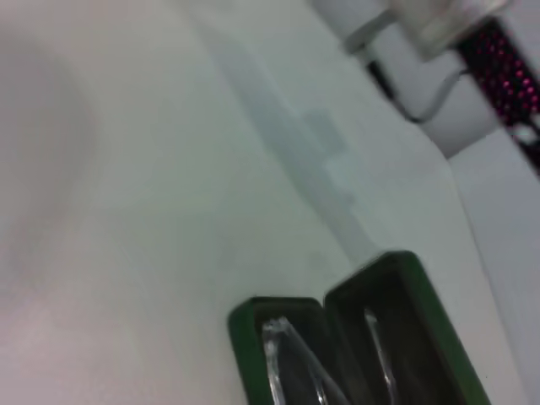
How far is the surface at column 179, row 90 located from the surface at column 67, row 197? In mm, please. approximately 121 millimeters
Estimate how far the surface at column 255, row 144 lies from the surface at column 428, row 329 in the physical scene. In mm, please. approximately 180 millimeters
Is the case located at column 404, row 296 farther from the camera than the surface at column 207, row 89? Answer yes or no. no
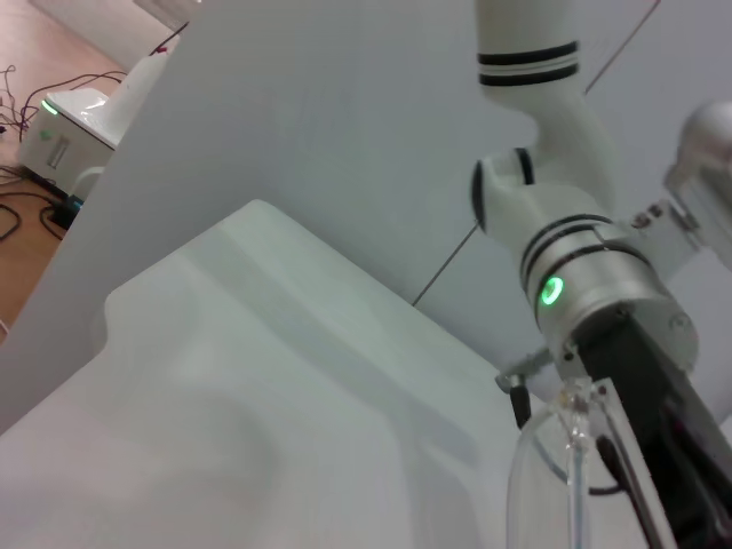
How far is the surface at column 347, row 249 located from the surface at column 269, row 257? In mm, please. approximately 156 millimeters
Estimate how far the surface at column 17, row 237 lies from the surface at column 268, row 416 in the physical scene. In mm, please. approximately 1320 millimeters
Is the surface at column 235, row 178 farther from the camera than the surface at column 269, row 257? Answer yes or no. yes
